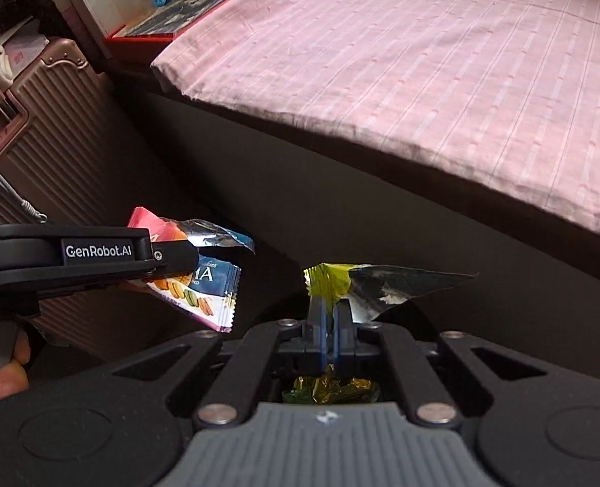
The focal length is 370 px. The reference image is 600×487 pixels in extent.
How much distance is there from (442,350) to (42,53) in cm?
72.0

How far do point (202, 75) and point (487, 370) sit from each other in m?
0.447

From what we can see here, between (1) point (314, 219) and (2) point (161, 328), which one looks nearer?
(1) point (314, 219)

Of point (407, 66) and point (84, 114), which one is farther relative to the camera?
point (84, 114)

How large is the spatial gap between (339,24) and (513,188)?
0.980ft

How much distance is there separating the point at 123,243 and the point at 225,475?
4.55 inches

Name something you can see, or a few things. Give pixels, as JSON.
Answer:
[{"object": "yellow-green foil wrapper", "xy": [333, 283]}]

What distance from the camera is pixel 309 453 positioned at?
5.0 cm

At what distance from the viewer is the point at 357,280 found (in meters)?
0.152

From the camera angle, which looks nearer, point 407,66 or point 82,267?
point 82,267

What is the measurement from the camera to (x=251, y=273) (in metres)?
1.031

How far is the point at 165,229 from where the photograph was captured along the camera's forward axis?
0.734 ft

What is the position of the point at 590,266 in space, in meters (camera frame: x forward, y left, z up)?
(0.217, -0.213, -0.022)

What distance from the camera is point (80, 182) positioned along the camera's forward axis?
631mm

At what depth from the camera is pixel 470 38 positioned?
1.028 feet

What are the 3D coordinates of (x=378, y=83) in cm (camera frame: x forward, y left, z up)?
(31.3, -6.9, 14.4)

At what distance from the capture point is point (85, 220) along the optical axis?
669 millimetres

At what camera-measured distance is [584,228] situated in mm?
193
